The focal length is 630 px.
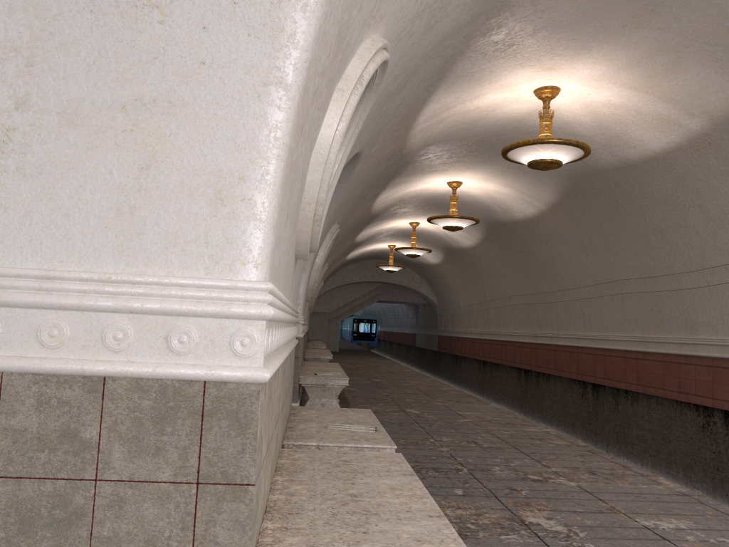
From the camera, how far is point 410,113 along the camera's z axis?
661 cm

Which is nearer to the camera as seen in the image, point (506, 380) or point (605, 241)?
point (605, 241)

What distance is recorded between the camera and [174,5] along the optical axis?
162 centimetres

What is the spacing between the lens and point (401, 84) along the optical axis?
513cm

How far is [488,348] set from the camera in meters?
19.5

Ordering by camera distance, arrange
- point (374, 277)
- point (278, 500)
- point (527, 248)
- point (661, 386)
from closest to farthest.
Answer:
point (278, 500) → point (661, 386) → point (527, 248) → point (374, 277)

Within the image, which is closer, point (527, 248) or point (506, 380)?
point (527, 248)

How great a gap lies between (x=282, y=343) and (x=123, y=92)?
1186 mm

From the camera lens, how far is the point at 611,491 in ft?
15.5

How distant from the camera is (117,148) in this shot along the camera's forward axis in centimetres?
165

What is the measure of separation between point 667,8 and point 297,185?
4.63 metres

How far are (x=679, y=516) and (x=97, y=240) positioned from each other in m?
4.09

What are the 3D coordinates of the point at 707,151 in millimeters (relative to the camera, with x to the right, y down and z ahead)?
(3976, -1416, 7324)

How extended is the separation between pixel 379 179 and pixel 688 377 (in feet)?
17.6

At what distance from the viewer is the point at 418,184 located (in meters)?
12.0

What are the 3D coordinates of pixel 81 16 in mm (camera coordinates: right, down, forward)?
(-725, -659, 1617)

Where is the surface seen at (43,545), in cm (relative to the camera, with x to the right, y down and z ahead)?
(-79, 67, 155)

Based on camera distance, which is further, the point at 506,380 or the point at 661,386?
the point at 506,380

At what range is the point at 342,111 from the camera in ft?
9.16

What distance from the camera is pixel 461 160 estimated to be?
1057 centimetres

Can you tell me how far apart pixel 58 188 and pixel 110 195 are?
133mm

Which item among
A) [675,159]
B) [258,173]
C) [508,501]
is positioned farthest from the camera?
[675,159]

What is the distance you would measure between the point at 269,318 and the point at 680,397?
9.25 meters
